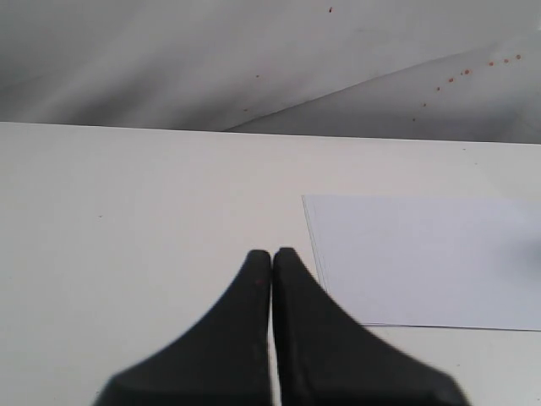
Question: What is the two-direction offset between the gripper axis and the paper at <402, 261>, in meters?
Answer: 0.139 to the right, then 0.159 down

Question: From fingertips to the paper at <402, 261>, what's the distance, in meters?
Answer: 0.353

